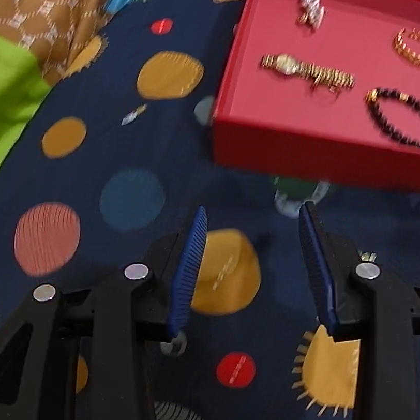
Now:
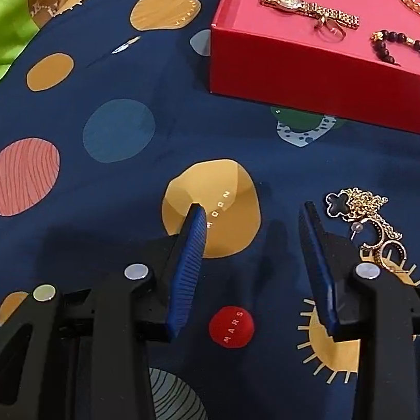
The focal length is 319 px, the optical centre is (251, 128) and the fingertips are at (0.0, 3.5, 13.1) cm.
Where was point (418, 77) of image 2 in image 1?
[407, 151]
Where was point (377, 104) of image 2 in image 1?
[367, 174]
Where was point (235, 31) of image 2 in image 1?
[235, 119]
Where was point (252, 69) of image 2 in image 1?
[252, 148]
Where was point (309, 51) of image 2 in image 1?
[303, 135]
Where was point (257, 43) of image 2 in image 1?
[256, 129]
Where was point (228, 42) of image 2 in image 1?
[230, 127]
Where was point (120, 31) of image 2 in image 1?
[128, 98]
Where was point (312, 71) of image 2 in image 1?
[306, 150]
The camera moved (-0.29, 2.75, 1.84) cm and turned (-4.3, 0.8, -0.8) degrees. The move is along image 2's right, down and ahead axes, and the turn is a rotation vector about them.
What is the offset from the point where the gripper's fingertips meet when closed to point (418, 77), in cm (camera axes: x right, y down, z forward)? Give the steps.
Match in image 1: (407, 151)
Lens distortion: too large to triangulate
Depth by eye ≈ 14.2 cm
Right of the camera ≈ 8.3 cm
Down from the camera ≈ -2.5 cm
Offset = (right, down, depth) − fingertips = (8.3, -2.5, 14.2) − (0.0, 3.5, 13.1) = (8.3, -6.0, 1.1) cm
Between the fingers? no
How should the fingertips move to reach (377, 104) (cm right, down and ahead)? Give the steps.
Match in image 1: (367, 174)
Lens distortion: too large to triangulate
Depth by eye ≈ 16.4 cm
Right of the camera ≈ 6.9 cm
Down from the camera ≈ -1.3 cm
Offset = (right, down, depth) − fingertips = (6.9, -1.3, 16.4) − (0.0, 3.5, 13.1) = (6.9, -4.8, 3.3) cm
Between the fingers? no
